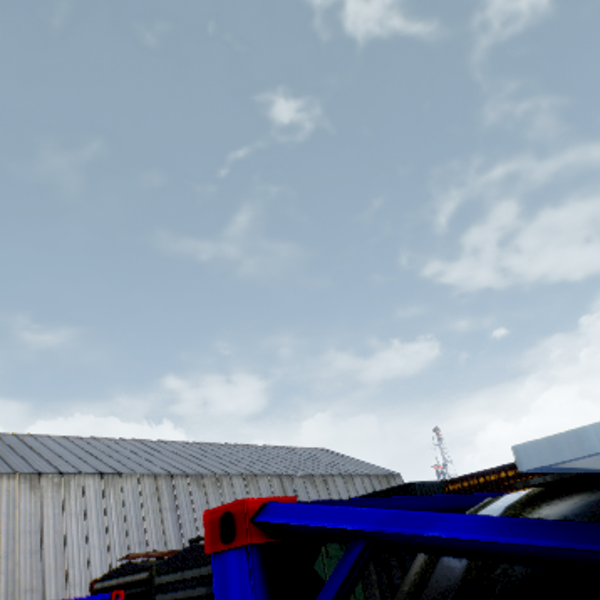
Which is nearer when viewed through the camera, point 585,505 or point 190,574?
point 585,505

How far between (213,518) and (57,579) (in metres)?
38.0

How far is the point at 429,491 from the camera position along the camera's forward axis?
2648cm

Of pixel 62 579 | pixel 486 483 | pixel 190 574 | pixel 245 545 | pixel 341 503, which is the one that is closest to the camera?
pixel 245 545

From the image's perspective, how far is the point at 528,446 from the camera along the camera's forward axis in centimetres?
122

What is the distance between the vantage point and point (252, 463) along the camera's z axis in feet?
173

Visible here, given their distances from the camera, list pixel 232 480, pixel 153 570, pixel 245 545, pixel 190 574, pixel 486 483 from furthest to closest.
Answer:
pixel 232 480 → pixel 486 483 → pixel 153 570 → pixel 190 574 → pixel 245 545

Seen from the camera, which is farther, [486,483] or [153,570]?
[486,483]

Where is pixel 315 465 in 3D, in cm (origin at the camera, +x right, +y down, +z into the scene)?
(167, 1857, 5838)

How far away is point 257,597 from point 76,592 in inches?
1507

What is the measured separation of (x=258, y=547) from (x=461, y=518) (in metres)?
0.62

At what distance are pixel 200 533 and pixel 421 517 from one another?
43.9m

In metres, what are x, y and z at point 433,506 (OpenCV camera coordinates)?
(0.56, 0.90, 2.28)

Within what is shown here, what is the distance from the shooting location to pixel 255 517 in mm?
1624

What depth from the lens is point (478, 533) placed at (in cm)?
128

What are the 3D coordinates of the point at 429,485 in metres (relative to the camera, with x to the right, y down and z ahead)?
(6.41, 9.44, 26.67)

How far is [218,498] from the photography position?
43948 millimetres

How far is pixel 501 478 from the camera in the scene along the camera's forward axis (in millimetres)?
25613

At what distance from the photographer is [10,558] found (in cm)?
3152

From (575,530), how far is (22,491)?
4002cm

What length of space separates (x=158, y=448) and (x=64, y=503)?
16.2 m

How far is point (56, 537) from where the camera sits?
33.9 meters

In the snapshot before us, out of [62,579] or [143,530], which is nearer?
[62,579]
